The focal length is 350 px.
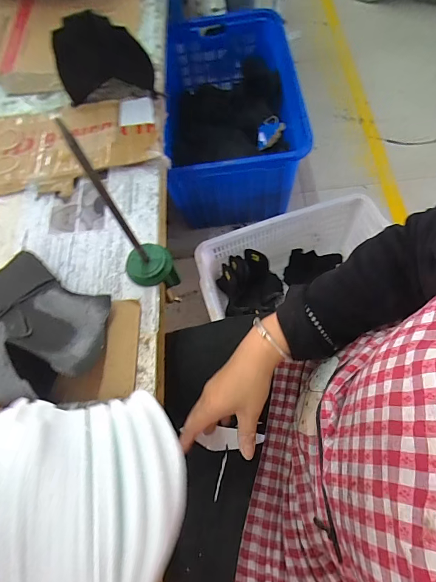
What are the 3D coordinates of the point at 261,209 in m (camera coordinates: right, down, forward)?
(0.167, -0.309, 1.310)

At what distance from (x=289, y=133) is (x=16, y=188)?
100.3 cm

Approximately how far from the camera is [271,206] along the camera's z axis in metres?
1.30

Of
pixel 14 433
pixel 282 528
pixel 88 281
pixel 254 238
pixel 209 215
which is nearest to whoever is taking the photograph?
pixel 14 433

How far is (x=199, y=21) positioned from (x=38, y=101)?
98.6 cm

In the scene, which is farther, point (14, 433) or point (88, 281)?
point (88, 281)

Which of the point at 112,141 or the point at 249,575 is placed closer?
the point at 249,575

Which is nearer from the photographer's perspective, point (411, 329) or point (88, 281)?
point (411, 329)

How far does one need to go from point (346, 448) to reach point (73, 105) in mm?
682

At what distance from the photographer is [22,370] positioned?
0.34 meters

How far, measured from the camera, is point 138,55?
0.56 m

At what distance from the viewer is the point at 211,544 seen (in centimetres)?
44.3

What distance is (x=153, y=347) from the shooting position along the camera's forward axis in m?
0.44

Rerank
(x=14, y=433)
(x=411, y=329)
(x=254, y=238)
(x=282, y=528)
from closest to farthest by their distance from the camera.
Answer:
(x=14, y=433) < (x=411, y=329) < (x=282, y=528) < (x=254, y=238)

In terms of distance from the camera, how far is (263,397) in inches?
15.34

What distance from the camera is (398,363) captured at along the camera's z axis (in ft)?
0.77

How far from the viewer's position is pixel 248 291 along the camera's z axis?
1.15 metres

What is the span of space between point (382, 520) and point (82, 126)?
0.67 meters

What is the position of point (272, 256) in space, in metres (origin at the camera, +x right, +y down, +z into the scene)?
(0.200, -0.128, 1.259)

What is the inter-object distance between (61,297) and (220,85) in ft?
4.88

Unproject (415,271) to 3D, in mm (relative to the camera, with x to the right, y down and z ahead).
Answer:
(194, -20, 332)

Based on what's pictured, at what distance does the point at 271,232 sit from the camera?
44.45 inches

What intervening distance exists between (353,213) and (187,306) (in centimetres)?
64.5
